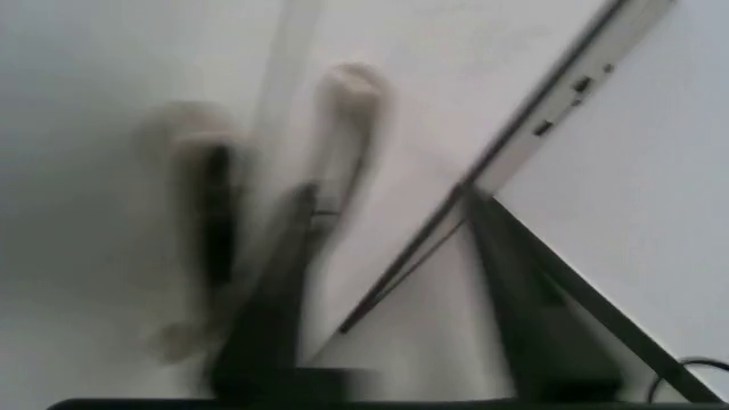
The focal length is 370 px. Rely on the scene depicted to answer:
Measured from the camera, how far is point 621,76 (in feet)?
2.553

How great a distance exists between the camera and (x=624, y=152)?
2.692 ft

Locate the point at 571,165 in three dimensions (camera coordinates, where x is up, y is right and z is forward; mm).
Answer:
(108, 514, 901)

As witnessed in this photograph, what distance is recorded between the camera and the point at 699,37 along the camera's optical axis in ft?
2.237

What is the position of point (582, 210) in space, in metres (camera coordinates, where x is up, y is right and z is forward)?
(0.000, 0.548, 0.910)

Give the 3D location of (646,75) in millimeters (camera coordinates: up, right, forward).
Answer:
(275, 587, 752)

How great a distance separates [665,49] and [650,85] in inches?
2.72

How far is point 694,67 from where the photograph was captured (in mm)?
705

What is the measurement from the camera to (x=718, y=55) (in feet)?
2.216

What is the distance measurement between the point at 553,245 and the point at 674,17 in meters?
0.546

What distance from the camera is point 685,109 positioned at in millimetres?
734

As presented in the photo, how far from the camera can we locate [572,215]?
930mm

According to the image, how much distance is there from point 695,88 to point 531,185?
374 millimetres

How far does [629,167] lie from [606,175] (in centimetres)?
4.7

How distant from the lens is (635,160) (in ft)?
2.667

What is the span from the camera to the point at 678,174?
763mm
